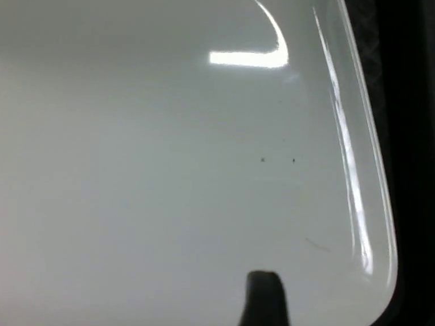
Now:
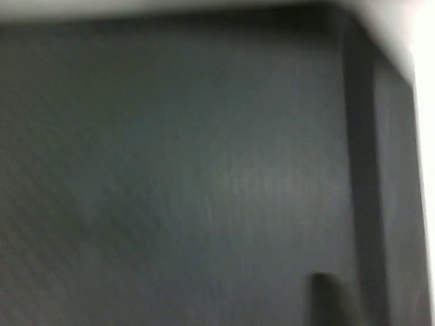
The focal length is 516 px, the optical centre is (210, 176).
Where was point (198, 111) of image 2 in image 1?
out of view
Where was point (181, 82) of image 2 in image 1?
out of view
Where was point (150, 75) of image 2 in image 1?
out of view
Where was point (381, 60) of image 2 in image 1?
out of view
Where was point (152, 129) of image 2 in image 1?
out of view
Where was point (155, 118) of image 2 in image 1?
out of view
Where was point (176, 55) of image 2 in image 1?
out of view
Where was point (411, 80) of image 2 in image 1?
out of view
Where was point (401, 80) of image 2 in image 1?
out of view
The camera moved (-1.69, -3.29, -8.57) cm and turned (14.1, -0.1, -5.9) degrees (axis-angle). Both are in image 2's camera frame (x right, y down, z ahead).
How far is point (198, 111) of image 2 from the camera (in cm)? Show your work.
Match in image 1: out of view, so can't triangulate
Estimated depth ≈ 37.4 cm
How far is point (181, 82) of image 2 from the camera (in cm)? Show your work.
Match in image 1: out of view, so can't triangulate
Estimated depth ≈ 38.1 cm
